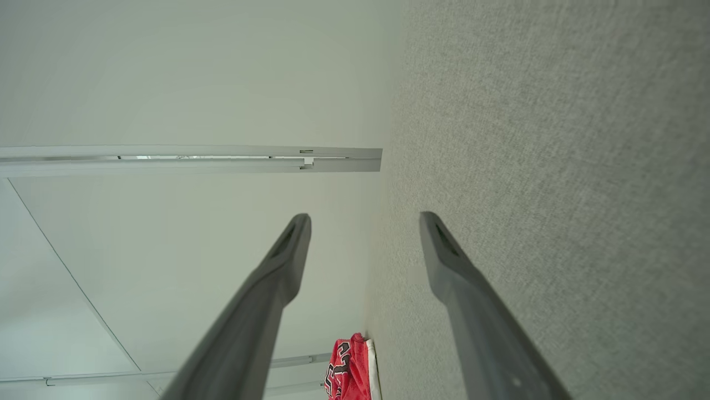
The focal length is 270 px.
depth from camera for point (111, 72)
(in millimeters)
586 mm
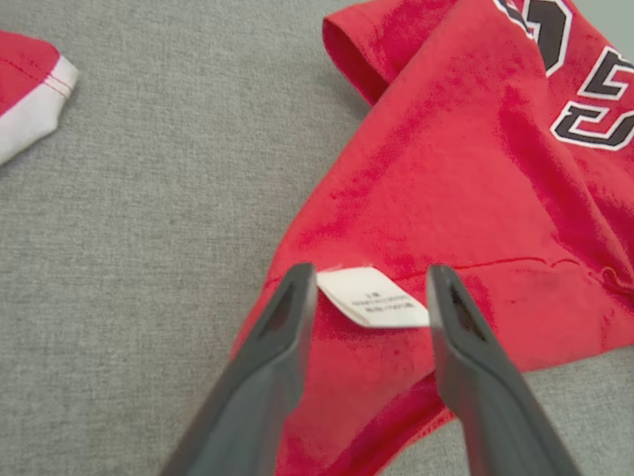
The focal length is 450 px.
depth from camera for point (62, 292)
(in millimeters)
153 mm
